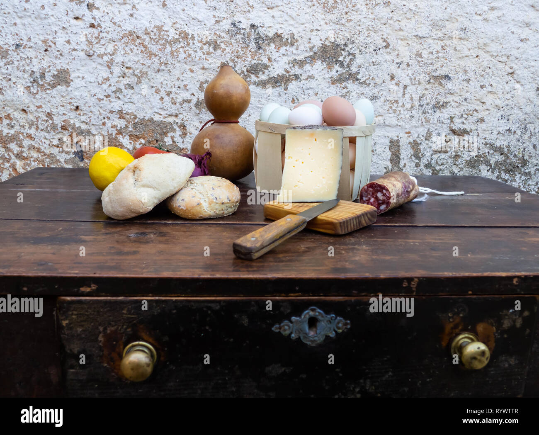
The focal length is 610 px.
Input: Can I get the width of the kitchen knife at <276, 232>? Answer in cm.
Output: About 2.5 centimetres, judging by the image.
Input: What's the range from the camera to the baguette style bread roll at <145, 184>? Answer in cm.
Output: 79.5 centimetres, roughly.
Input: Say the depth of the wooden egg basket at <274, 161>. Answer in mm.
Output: Roughly 924 millimetres from the viewpoint.
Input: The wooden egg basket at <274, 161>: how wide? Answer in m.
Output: 0.177 metres
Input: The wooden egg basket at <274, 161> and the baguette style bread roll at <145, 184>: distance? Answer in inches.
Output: That's roughly 8.5 inches.
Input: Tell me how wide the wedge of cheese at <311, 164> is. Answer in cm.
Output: 9.0 centimetres wide.
